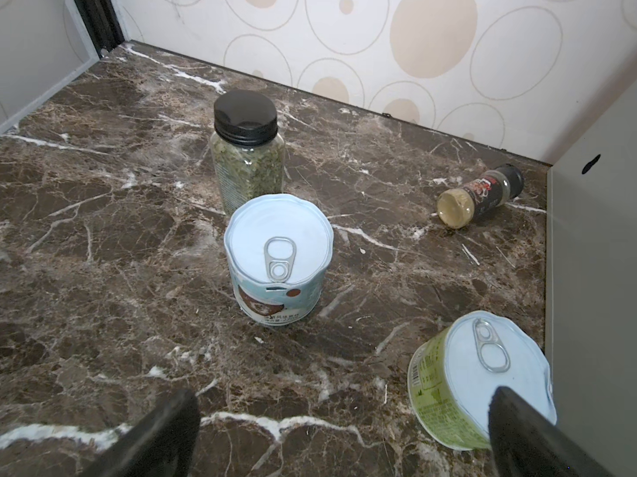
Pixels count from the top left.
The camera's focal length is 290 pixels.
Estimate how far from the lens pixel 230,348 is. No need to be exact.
Approximately 0.22 m
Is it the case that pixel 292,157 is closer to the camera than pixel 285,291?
Nope
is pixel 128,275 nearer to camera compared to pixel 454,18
Yep
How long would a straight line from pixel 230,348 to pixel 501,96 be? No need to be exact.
Approximately 0.45 m
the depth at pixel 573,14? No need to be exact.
Approximately 0.32 m
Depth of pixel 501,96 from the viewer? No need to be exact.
Approximately 0.39 m
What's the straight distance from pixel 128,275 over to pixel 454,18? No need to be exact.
Approximately 0.43 m
